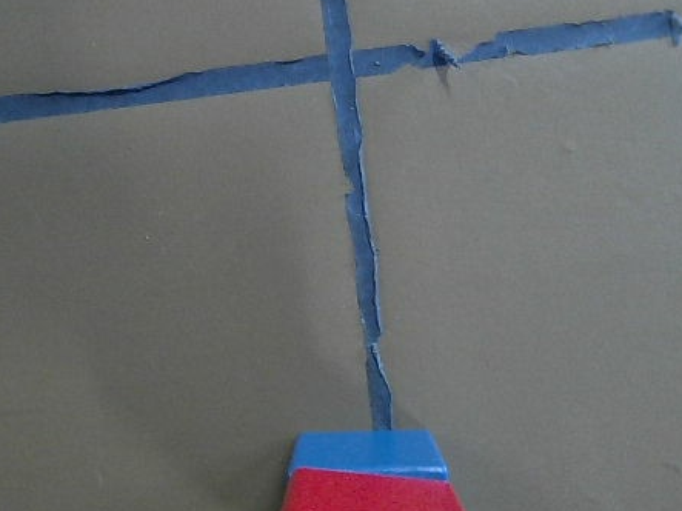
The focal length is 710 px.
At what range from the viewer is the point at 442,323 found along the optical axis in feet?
0.887

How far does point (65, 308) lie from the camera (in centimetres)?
27.0

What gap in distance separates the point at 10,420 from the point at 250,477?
9.4 centimetres

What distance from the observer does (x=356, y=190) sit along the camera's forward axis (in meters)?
0.270

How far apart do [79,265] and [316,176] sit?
0.096 meters

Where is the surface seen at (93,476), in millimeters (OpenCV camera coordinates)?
(-95, 84, 269)

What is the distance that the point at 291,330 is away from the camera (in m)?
0.270

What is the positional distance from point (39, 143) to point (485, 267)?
17.5 cm

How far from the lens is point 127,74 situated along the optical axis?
27.0cm

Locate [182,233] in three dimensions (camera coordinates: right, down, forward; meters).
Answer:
(-0.060, -0.008, 0.270)

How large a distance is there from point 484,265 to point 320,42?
0.104m

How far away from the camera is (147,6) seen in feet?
0.886

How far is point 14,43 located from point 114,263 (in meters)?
0.091

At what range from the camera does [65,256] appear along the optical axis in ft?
0.885

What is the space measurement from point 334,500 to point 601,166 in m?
0.162

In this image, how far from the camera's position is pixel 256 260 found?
10.63 inches

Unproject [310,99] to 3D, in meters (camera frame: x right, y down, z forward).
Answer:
(-0.012, -0.059, 0.270)

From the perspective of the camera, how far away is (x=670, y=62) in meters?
0.271
